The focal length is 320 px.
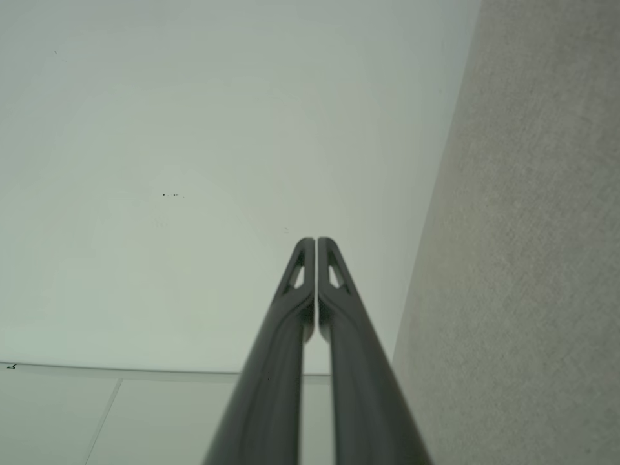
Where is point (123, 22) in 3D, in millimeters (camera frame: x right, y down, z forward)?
(-299, -335, 489)

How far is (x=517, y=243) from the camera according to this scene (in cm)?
21.3

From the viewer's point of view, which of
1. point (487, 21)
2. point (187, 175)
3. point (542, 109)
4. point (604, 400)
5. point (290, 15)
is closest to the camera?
point (604, 400)

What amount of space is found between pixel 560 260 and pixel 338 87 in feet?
1.50

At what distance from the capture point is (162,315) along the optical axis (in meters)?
0.88

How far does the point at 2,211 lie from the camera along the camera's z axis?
69.6 centimetres

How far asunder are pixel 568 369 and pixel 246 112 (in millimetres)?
558

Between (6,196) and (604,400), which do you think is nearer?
(604,400)

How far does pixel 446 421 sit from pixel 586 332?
0.23 meters

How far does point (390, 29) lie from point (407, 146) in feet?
0.65

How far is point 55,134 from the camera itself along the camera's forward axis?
1.958ft

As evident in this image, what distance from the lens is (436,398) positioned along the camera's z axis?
35.9 centimetres

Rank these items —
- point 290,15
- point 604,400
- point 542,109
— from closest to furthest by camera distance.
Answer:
point 604,400, point 542,109, point 290,15

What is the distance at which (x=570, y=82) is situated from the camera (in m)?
0.17

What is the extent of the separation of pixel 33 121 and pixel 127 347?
69.4 cm

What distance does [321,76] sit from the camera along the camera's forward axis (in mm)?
526

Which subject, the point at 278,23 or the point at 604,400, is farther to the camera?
the point at 278,23

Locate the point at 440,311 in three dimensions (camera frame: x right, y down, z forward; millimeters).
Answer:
(145, 87, 348)

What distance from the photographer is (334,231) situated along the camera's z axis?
708 millimetres

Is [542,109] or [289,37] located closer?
[542,109]

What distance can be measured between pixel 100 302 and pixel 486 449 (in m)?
0.94

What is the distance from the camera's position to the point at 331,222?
2.293 feet

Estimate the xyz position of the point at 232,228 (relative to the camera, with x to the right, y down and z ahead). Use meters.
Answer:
(-0.175, -0.009, 0.715)
